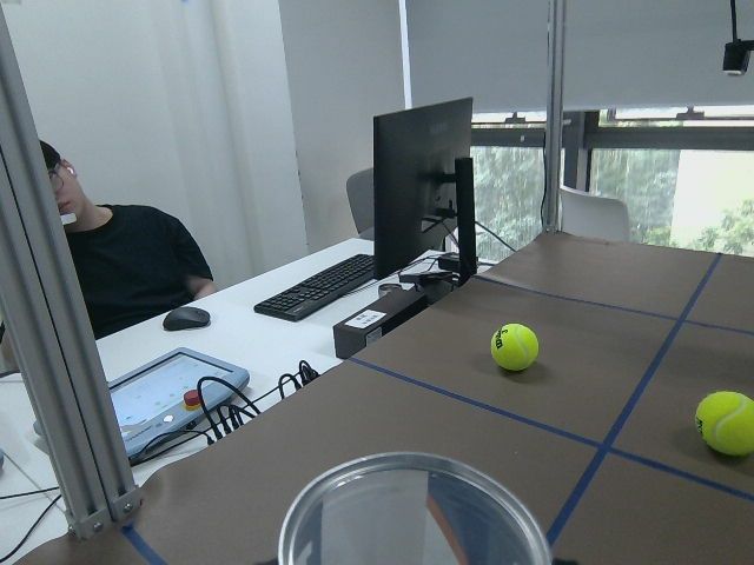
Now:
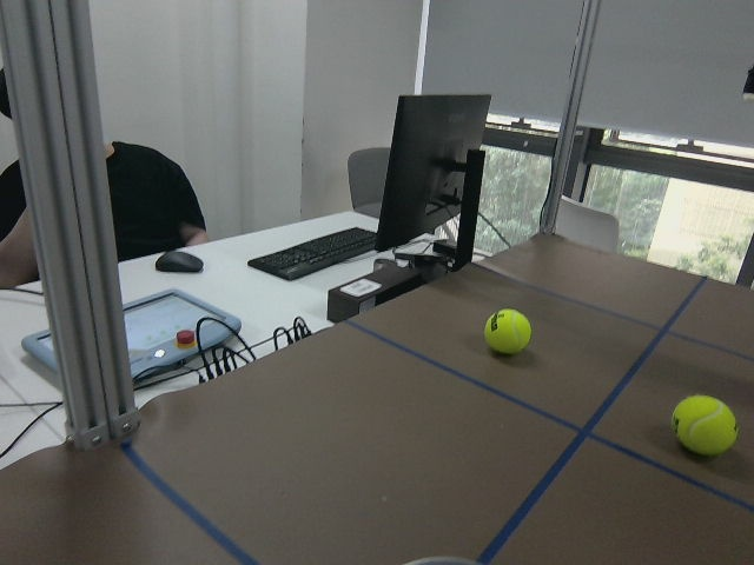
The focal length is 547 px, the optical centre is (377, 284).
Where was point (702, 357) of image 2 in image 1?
[725, 342]
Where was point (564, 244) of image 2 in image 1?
[569, 240]
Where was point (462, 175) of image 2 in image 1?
[453, 186]
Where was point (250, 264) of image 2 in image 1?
[256, 309]
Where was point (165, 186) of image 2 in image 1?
[165, 242]
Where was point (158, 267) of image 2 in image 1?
[166, 327]
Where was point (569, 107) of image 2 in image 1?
[552, 98]
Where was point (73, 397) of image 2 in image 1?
[68, 486]
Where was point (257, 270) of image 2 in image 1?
[263, 315]
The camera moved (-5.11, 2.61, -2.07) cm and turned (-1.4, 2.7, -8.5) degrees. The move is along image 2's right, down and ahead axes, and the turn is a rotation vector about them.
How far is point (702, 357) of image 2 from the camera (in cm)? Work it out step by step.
Match in image 1: (725, 342)
Lens distortion: small
With the camera's turn undone = (725, 342) rotated by (1.4, -2.7, 8.5) degrees = (678, 374)
Shift in x = 678 - 702 = -24 px
Pixels from centre = 678 - 377 = 301 px
Depth = (focal length * move right - pixels from centre * move ahead) / shift = (547 * (-5.11) - 301 * (-2.07)) / (-24) = (-2795.17 - (-623.07)) / (-24) = -2172.1 / (-24) = 90.5 cm
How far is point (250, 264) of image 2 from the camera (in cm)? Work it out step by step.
Match in image 1: (256, 309)
Lens distortion: small
With the camera's turn undone = (256, 309) rotated by (1.4, -2.7, 8.5) degrees = (227, 276)
Shift in x = 227 - 250 = -23 px
Pixels from centre = 227 - 377 = -150 px
Depth = (focal length * move right - pixels from centre * move ahead) / shift = (547 * (-5.11) - (-150) * (-2.07)) / (-23) = (-2795.17 - 310.5) / (-23) = -3105.67 / (-23) = 135.0 cm
